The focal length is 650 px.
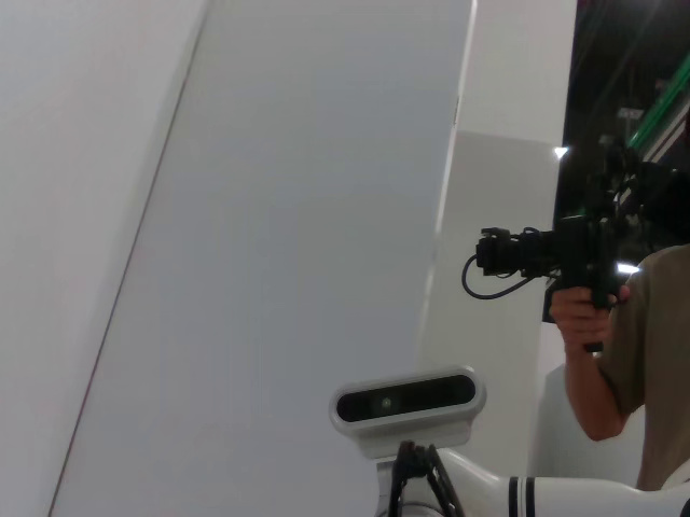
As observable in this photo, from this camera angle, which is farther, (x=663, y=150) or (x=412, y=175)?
(x=663, y=150)

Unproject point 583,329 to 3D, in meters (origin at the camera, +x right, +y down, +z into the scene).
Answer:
(0.306, 0.084, 0.823)

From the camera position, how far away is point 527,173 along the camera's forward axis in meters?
1.83

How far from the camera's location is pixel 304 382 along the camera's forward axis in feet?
2.55

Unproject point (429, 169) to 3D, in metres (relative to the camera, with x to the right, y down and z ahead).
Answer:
(0.117, -0.117, 0.836)

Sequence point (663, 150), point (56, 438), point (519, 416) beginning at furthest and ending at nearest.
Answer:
point (663, 150), point (519, 416), point (56, 438)

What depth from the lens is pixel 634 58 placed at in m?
3.70

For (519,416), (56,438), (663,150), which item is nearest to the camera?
(56,438)

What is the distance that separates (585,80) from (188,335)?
12.395ft

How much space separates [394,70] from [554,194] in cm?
107.8

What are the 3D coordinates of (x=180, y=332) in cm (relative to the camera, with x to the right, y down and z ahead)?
(-19.2, 8.7, 80.4)

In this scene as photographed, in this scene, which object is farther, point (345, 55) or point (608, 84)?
point (608, 84)

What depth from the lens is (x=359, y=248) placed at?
0.81 m

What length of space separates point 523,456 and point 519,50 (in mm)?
1138

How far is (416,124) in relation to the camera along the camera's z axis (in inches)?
33.64

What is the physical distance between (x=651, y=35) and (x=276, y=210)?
3391mm

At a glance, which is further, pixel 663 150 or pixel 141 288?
pixel 663 150

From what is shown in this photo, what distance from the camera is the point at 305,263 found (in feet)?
2.67

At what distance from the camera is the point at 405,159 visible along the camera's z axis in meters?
0.84

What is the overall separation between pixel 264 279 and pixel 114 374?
211 millimetres

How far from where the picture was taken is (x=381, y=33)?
2.940 ft

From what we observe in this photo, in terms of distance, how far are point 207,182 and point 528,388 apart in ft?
3.71

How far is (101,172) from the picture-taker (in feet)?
2.44
